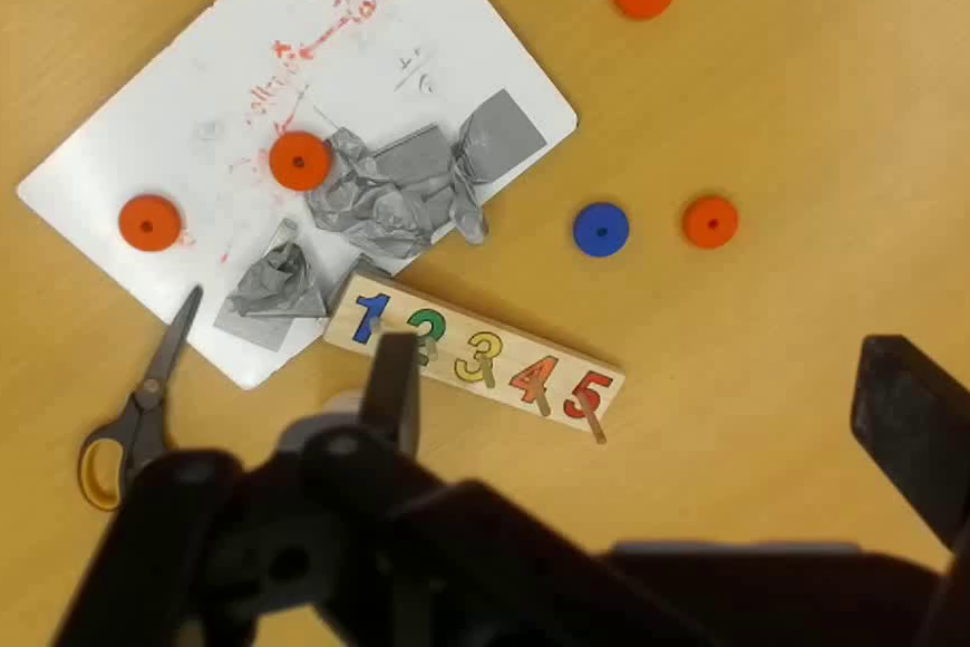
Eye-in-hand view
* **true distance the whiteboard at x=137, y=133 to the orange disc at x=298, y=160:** 9.9 cm
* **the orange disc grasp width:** 3.8 cm
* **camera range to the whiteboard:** 50.9 cm
